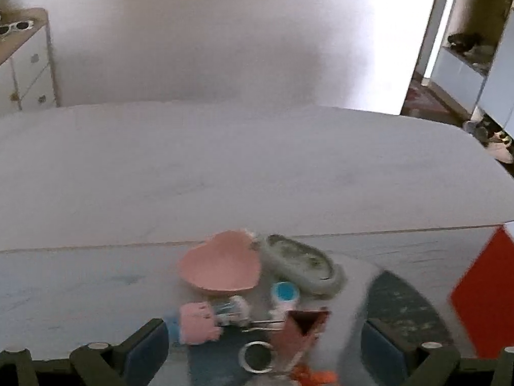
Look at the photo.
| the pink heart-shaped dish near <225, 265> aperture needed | 7.1 centimeters |
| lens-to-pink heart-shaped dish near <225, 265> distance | 32.4 centimeters |
